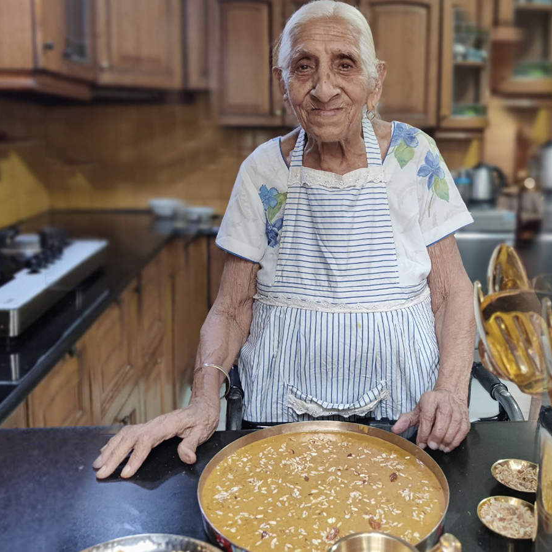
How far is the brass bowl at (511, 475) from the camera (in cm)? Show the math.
Opposite edges: (490, 471), (538, 471)
Actual size parallel to the image plane ≈ 5.3 cm
Size in the image = 538 - 490 = 48 px
Focal length ≈ 690 px
Distance = focal length * actual size / size in the image = 690 * 5.3 / 48 = 76.2 cm
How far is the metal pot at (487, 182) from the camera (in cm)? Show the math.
Opposite edges: (487, 164), (487, 205)
Actual size parallel to the image plane ≈ 10.8 cm
Size in the image = 205 - 164 = 41 px
Distance = focal length * actual size / size in the image = 690 * 10.8 / 41 = 181.8 cm
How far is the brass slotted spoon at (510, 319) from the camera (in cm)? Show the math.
Opposite edges: (507, 243), (519, 389)
Actual size parallel to the image plane ≈ 12.3 cm
Size in the image = sqrt((519 - 507)^2 + (389 - 243)^2) = 146 px
Distance = focal length * actual size / size in the image = 690 * 12.3 / 146 = 58.1 cm
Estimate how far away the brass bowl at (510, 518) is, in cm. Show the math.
Opposite edges: (478, 518), (536, 518)
Actual size parallel to the image plane ≈ 5.8 cm
Size in the image = 536 - 478 = 58 px
Distance = focal length * actual size / size in the image = 690 * 5.8 / 58 = 69.0 cm
